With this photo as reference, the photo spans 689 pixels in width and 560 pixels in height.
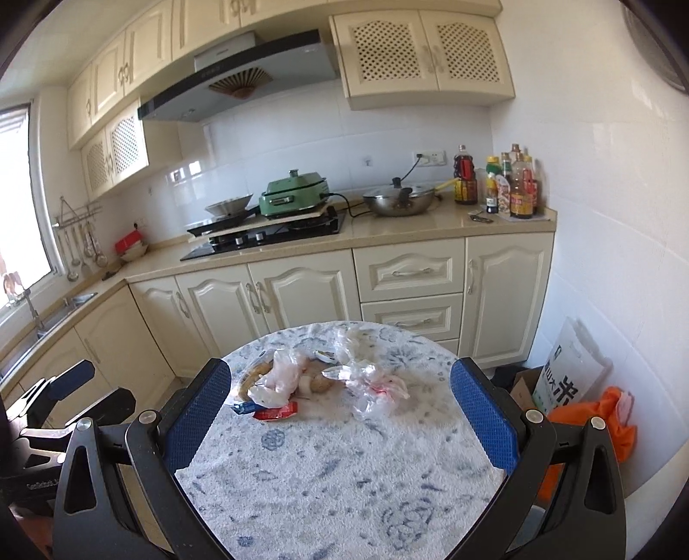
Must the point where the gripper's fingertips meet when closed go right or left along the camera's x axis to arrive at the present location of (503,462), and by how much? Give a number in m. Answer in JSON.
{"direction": "right", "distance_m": 0.050}

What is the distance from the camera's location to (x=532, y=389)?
78.1 centimetres

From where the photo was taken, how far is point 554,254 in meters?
0.795

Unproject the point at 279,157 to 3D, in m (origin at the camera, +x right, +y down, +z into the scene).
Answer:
(-0.318, -0.674, 1.307)

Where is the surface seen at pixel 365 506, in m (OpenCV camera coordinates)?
(0.032, 0.262, 0.229)

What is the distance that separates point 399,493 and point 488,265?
0.848m

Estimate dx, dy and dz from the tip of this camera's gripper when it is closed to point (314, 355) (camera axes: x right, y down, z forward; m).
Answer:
(-0.049, 0.105, 0.379)

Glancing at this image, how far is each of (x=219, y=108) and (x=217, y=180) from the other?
1.449ft

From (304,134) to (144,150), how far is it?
0.914 m

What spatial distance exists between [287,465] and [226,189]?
4.907 feet

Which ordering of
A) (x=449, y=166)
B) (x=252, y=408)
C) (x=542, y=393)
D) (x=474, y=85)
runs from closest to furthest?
(x=252, y=408)
(x=542, y=393)
(x=474, y=85)
(x=449, y=166)

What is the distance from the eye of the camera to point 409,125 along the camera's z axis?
1.157 metres

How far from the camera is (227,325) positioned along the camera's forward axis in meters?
1.126

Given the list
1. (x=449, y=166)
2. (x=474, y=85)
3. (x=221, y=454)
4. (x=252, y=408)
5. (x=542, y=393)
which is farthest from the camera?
(x=449, y=166)

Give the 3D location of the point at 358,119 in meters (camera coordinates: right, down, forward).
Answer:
(0.102, -0.835, 1.177)

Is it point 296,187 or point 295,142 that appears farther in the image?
point 295,142

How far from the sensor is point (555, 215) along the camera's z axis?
742 millimetres

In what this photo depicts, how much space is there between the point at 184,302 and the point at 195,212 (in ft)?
2.287

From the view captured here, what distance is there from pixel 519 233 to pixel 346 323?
72.6 cm

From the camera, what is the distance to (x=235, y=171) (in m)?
1.360

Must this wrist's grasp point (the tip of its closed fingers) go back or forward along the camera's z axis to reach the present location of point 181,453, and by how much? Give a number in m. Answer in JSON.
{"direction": "back", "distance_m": 0.067}

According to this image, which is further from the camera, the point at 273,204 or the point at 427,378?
the point at 273,204

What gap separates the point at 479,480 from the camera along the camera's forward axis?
221mm

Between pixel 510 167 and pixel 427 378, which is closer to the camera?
pixel 427 378

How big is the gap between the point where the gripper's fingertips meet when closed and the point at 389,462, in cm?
25.4

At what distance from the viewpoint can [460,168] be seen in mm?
1054

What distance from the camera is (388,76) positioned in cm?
81.7
